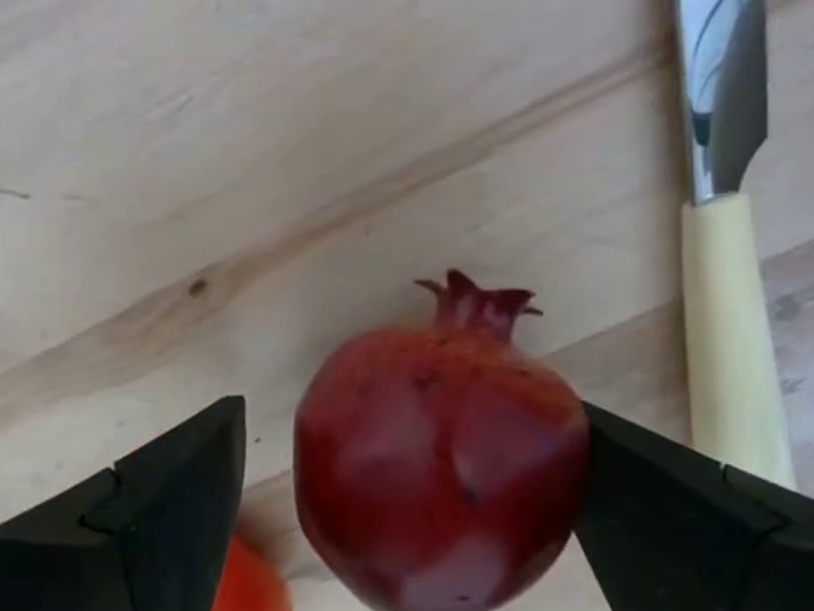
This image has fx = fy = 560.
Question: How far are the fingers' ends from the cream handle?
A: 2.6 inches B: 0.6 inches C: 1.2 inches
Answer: A

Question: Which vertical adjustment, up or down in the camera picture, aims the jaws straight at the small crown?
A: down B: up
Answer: B

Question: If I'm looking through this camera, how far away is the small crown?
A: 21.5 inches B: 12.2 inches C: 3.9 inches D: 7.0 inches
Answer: C

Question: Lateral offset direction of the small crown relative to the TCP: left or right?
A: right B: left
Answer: A

